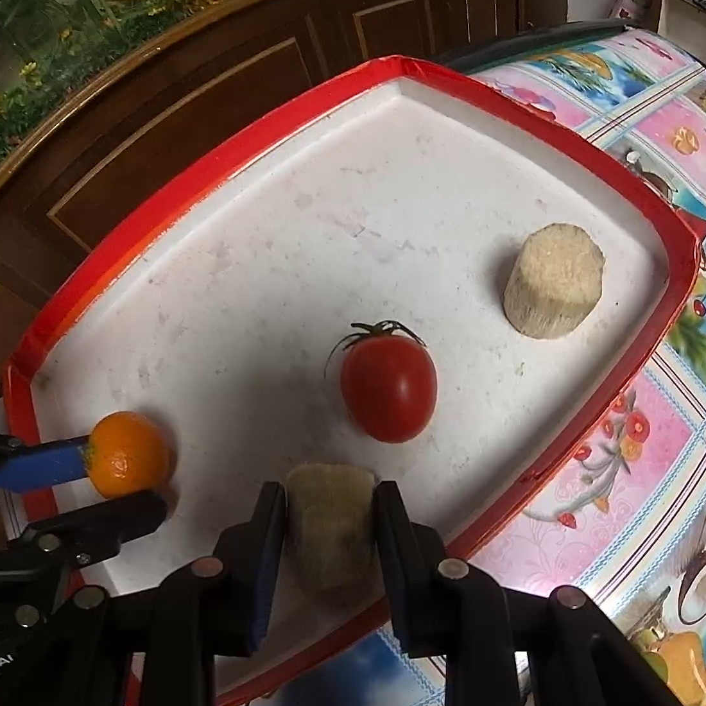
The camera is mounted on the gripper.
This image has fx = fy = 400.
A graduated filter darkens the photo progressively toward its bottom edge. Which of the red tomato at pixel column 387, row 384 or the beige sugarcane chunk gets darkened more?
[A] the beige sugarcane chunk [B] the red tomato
[A]

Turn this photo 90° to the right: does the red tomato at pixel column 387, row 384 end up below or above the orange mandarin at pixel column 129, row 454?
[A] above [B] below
[B]

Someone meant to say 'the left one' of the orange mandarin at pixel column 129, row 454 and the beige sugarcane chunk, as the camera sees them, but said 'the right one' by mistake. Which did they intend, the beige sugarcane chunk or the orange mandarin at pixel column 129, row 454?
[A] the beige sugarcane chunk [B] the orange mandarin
[B]

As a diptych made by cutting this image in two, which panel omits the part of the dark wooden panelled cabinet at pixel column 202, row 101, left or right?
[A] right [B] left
[A]

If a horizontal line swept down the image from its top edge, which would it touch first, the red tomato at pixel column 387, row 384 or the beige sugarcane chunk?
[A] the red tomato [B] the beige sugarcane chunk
[A]

